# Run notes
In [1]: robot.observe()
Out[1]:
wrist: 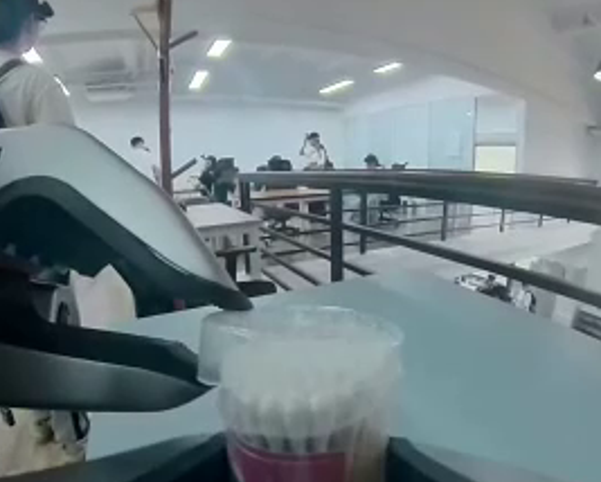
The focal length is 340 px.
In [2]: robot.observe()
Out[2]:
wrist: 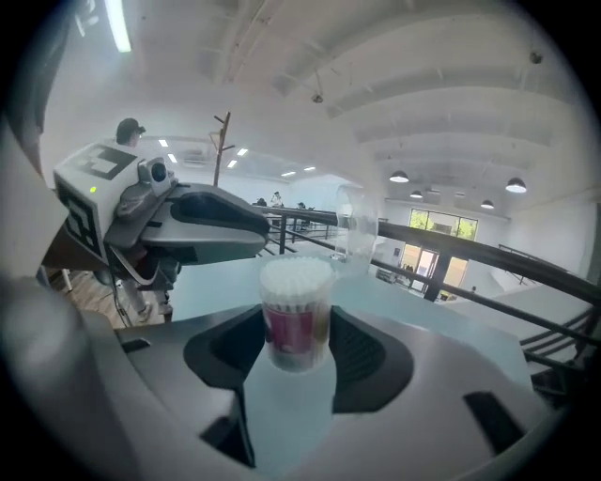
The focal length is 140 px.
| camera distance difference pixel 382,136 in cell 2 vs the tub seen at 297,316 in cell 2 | 127.1 in |
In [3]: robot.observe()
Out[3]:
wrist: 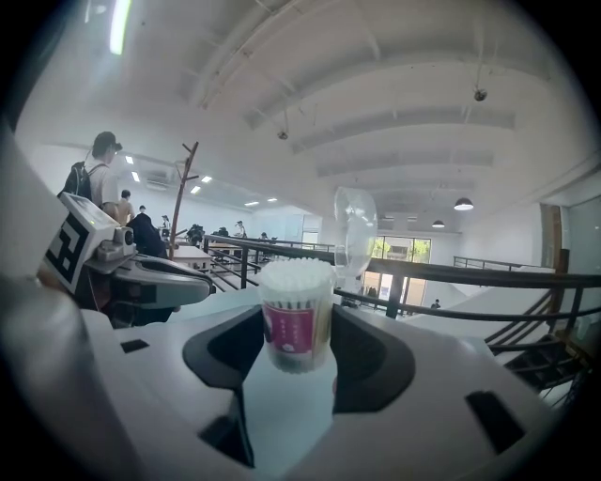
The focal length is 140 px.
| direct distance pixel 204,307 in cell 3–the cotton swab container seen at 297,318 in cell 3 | 25.8 in |
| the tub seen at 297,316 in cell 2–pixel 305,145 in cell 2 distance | 152.8 in |
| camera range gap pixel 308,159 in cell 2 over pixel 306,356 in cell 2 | 131.1 in |
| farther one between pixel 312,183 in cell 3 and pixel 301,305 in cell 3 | pixel 312,183 in cell 3 |
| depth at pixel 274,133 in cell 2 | 106.7 in |
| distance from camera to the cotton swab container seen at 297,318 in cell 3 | 3.0 in |
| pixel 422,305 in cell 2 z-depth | 16.6 in |
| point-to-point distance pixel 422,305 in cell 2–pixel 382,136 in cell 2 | 186.1 in |
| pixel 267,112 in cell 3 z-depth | 91.2 in |
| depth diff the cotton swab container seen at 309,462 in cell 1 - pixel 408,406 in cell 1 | -12.7 in |
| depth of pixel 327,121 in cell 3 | 102.5 in |
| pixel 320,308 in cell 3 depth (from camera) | 3.2 in |
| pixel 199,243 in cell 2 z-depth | 3.5 in |
